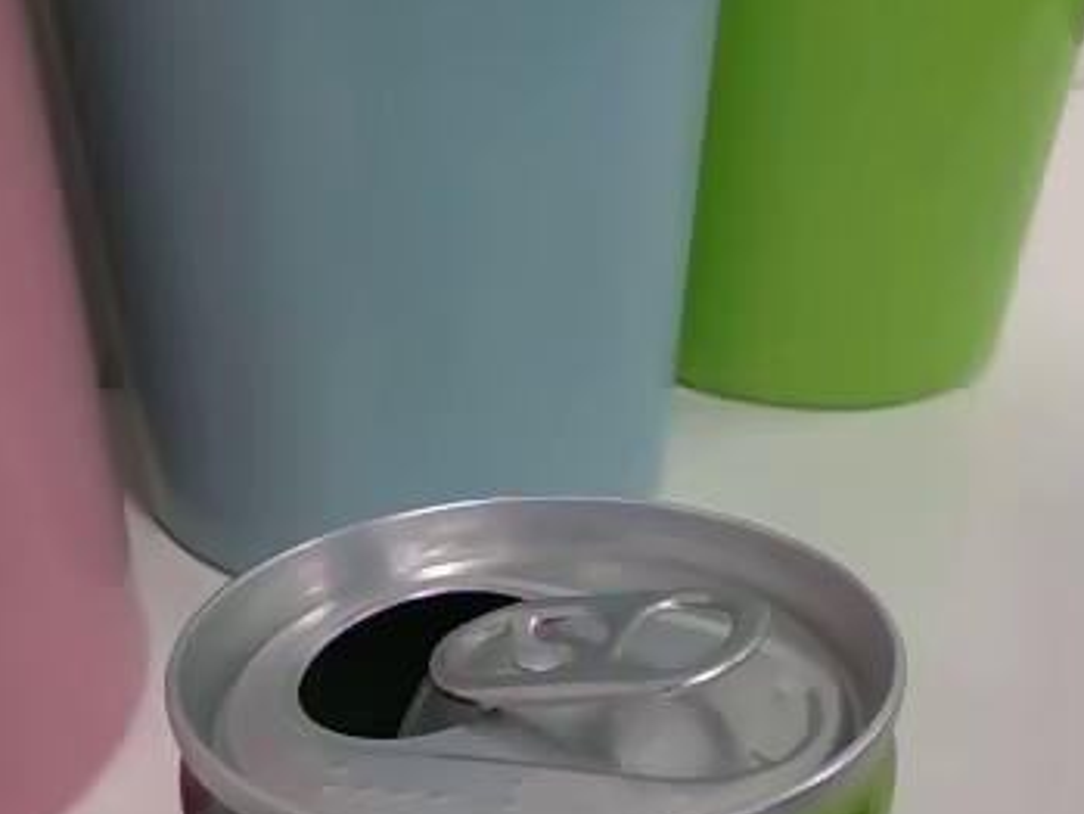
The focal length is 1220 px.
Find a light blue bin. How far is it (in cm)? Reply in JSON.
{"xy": [386, 23], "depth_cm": 21.8}
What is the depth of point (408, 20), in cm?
21.9
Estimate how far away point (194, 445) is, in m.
0.288
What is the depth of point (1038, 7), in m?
0.326
